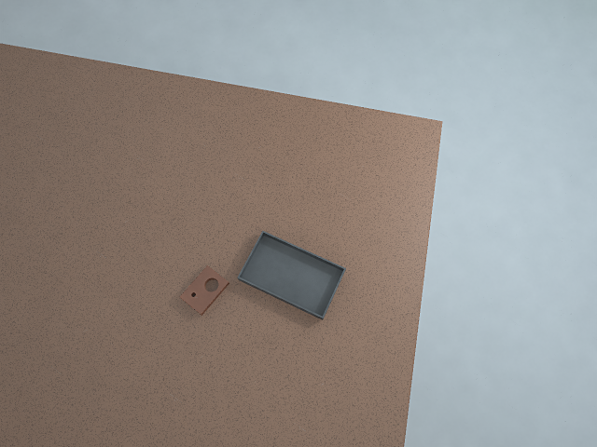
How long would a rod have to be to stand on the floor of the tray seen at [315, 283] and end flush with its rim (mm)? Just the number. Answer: 13
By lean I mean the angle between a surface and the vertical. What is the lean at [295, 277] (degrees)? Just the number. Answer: 90
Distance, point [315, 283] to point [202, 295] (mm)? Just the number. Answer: 166
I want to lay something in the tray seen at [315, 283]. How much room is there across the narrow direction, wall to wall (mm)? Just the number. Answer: 77
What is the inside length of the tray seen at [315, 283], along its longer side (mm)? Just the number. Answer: 134
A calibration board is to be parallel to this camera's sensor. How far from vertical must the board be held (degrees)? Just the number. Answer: 69
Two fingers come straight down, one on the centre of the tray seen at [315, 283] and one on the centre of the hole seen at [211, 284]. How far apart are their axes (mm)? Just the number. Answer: 119
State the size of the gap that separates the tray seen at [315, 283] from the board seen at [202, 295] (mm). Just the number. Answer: 14
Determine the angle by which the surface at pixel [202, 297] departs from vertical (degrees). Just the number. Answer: 90
